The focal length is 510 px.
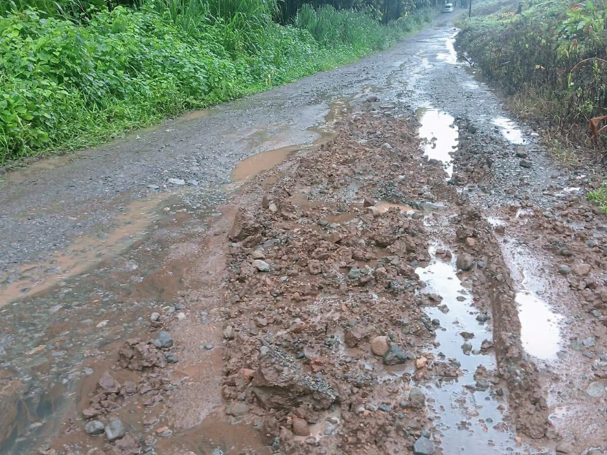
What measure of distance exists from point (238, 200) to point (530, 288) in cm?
259

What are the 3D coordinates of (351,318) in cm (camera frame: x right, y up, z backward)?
(28, -53, -294)

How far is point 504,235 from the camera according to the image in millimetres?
3950

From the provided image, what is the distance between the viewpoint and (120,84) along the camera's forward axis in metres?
7.35

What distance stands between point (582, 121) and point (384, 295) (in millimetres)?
4717

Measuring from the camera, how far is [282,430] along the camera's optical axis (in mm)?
2206

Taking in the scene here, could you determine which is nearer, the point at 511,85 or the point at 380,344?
the point at 380,344

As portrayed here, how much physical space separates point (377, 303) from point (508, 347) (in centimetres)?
79

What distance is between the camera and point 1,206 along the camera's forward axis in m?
4.40

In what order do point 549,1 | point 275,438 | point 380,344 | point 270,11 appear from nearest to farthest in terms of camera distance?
point 275,438 < point 380,344 < point 270,11 < point 549,1

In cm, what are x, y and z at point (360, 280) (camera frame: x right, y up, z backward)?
(37, -35, -331)

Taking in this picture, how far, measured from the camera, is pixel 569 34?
9255mm

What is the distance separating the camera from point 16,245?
3.78 metres

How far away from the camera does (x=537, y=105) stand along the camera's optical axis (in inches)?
299

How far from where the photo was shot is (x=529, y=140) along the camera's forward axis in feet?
20.9

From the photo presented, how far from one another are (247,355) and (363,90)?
330 inches

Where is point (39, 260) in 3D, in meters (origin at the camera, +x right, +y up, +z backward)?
(-1.81, -0.23, -3.61)

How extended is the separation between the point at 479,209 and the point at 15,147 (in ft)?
15.5

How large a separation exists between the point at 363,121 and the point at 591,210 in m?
3.70

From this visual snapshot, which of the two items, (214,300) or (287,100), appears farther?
(287,100)

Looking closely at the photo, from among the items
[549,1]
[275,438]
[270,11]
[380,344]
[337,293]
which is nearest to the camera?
[275,438]

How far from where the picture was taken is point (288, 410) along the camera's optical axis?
91.1 inches

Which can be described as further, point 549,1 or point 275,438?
point 549,1
